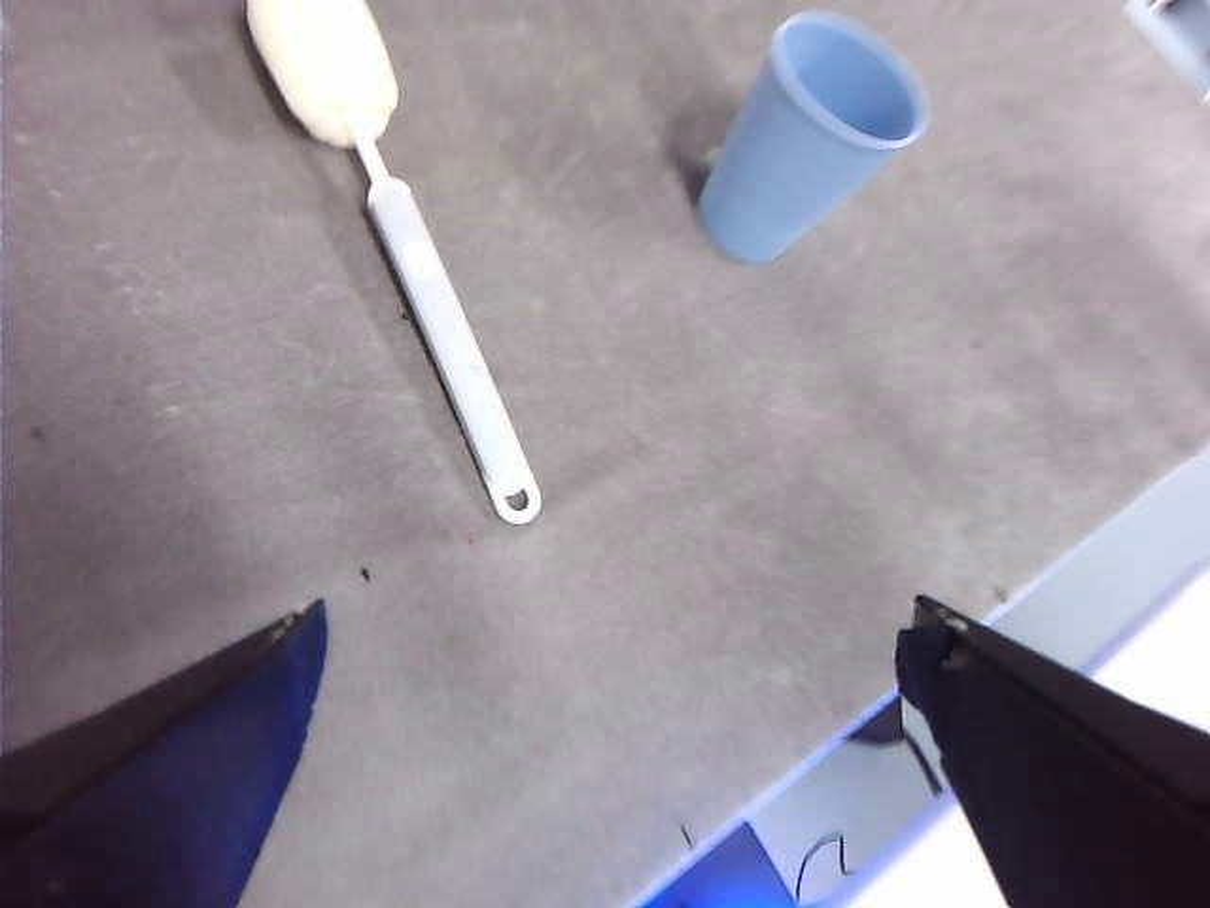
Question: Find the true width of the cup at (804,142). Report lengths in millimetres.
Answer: 70 millimetres or so.

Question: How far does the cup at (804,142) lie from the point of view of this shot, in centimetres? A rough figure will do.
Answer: Looks like 40 centimetres.

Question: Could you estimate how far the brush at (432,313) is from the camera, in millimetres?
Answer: Estimated at 374 millimetres.

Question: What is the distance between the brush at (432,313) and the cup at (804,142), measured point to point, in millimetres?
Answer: Just about 190 millimetres.

